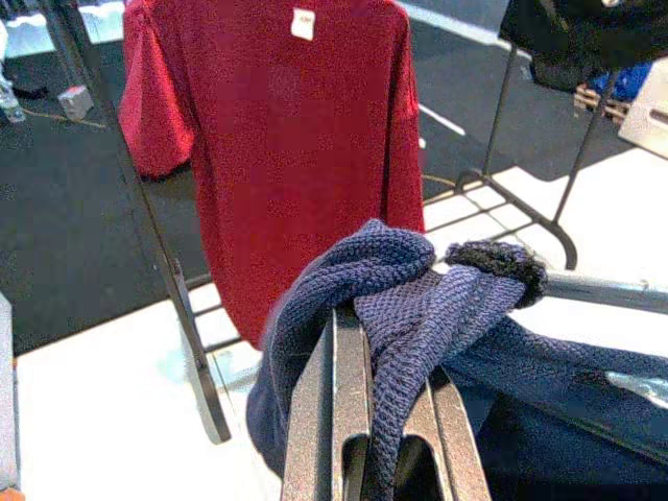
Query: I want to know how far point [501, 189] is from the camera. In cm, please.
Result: I'd estimate 131.0 cm.
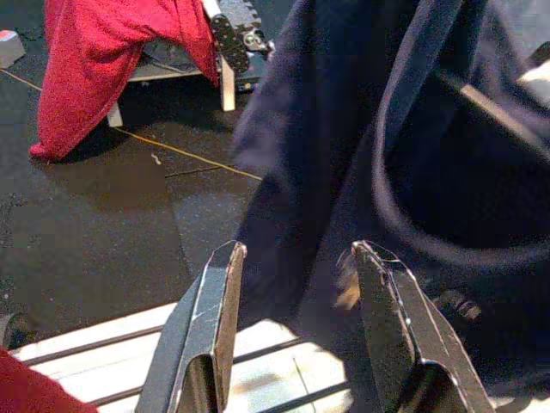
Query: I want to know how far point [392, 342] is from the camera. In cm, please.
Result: I'd estimate 7.9 cm.
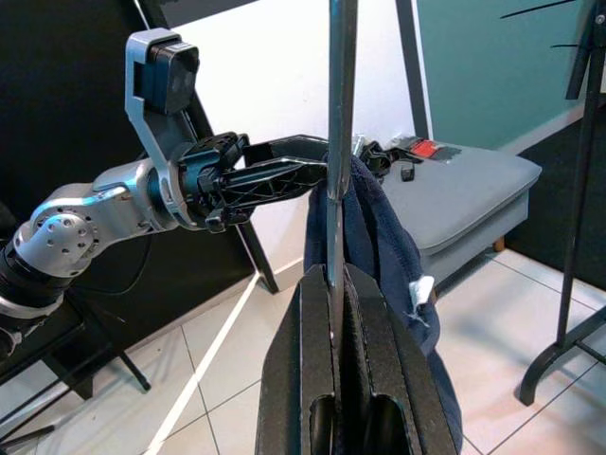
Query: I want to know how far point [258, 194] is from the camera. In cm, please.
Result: I'd estimate 24.9 cm.
